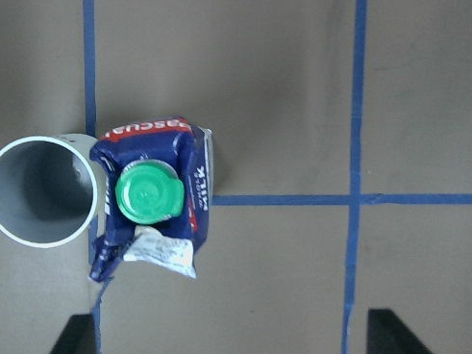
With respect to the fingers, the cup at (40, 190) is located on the left.
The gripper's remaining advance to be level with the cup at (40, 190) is 25 cm.
